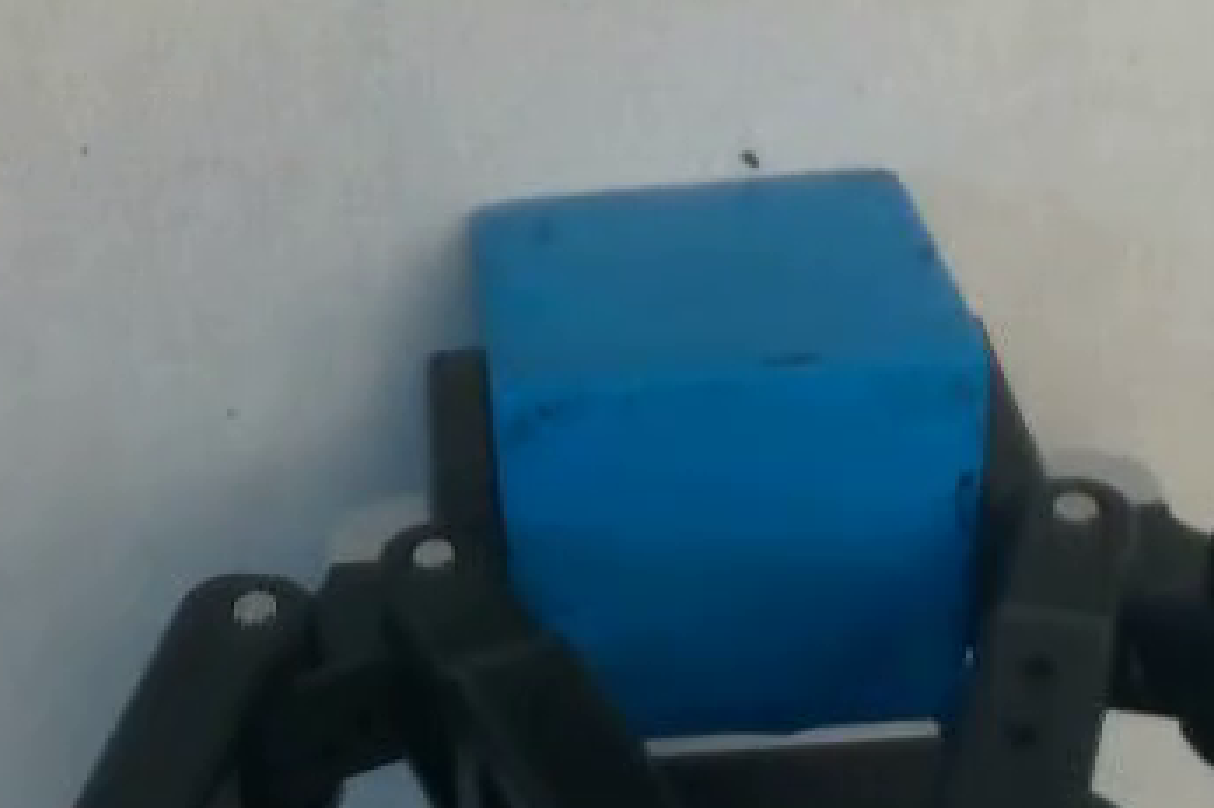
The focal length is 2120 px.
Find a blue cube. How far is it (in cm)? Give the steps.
Location: (732, 438)
Opposite edges: (499, 483), (986, 434)
Span in the image = sqrt((986 - 499)^2 + (483 - 434)^2) = 489 px
Real span: about 4.5 cm
Depth = focal length * real span / span in the image = 2120 * 4.5 / 489 = 19.5 cm
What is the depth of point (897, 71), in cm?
24.5
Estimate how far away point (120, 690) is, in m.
0.290
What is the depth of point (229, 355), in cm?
26.1
